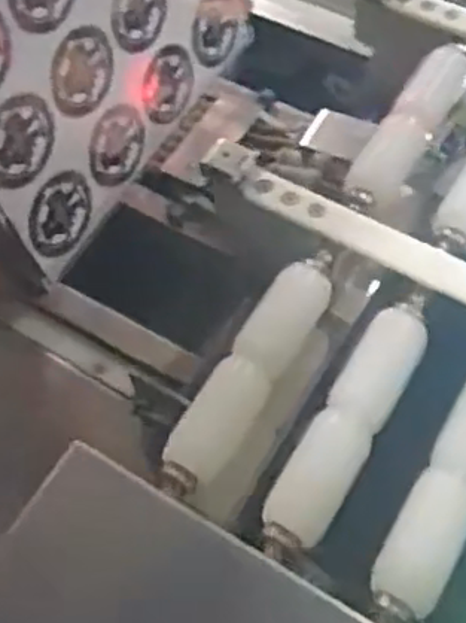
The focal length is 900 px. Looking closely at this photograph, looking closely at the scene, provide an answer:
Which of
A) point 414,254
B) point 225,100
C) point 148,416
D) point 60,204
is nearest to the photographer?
point 414,254

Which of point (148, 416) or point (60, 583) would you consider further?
point (148, 416)

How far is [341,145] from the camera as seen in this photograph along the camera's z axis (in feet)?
2.700

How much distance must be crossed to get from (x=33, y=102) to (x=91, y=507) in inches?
15.99

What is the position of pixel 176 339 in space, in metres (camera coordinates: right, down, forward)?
(-0.054, 0.026, 0.879)

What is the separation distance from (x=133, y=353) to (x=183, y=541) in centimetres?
35.0

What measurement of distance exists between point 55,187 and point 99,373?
18.4 centimetres

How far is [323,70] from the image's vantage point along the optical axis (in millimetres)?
1105

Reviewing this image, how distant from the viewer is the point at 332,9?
1.086 m

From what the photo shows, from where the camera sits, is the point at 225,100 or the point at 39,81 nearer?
the point at 39,81

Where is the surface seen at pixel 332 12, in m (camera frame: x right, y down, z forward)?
(0.123, -0.367, 1.074)

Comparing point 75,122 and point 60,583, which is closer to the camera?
point 60,583

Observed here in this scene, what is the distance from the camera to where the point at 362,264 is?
0.809 metres

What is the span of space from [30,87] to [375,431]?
0.427 metres

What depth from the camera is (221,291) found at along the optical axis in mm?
897

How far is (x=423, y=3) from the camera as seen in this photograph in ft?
2.654

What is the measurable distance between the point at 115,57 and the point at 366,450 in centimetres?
47.1

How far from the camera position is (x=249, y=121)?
989mm

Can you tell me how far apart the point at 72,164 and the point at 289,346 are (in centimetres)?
33.8

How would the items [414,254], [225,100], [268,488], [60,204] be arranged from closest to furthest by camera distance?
[268,488]
[414,254]
[60,204]
[225,100]

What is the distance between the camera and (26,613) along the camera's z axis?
55.2cm

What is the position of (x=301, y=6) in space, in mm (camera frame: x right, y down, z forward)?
(85, -378, 1085)

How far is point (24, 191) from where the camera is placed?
2.740 ft
